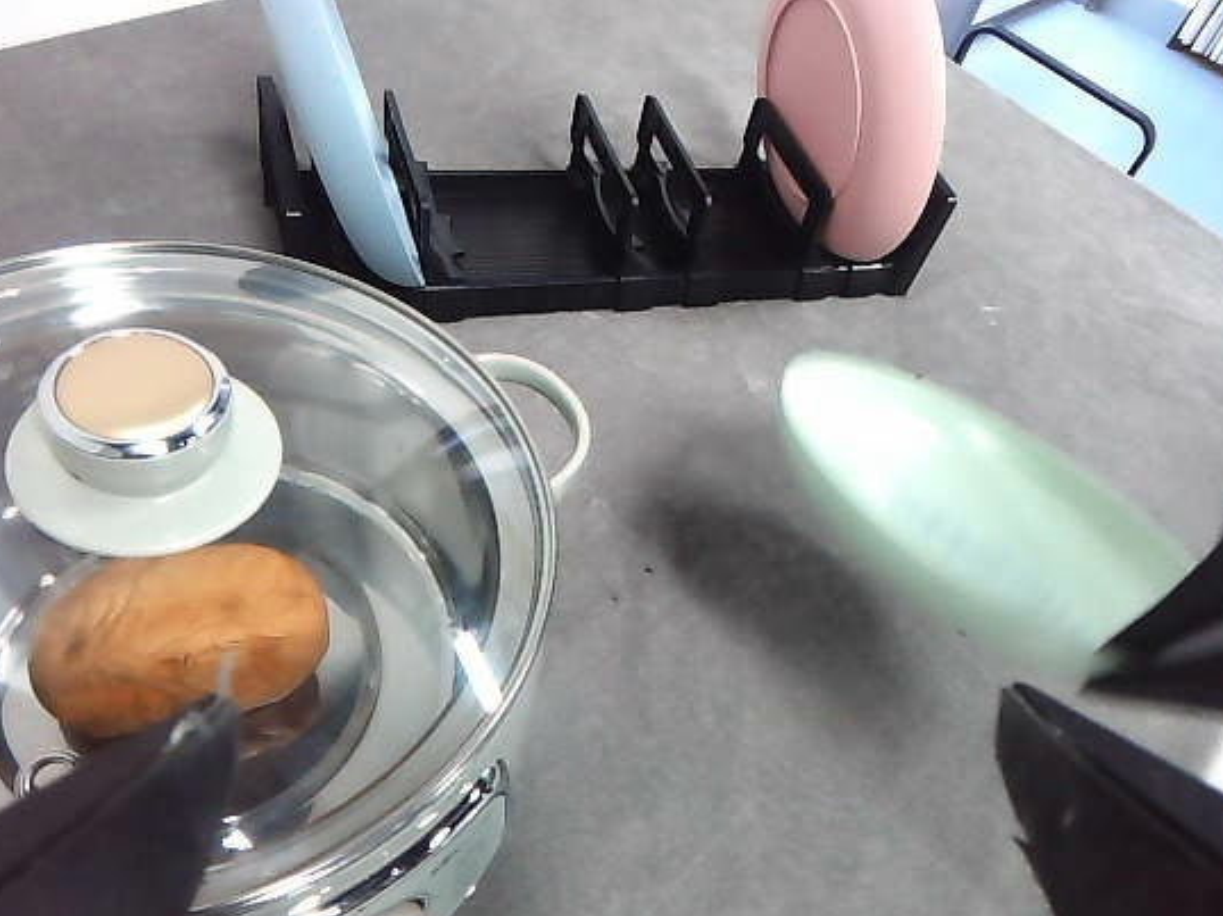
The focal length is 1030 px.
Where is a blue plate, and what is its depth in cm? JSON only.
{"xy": [326, 96], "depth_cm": 45.7}
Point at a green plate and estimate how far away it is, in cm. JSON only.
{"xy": [989, 528], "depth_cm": 43.7}
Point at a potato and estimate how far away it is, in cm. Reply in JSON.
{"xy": [135, 642], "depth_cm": 33.3}
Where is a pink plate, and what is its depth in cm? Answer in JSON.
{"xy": [853, 60], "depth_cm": 56.6}
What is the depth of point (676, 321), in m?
0.643
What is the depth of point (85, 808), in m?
0.086
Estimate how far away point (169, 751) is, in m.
0.098
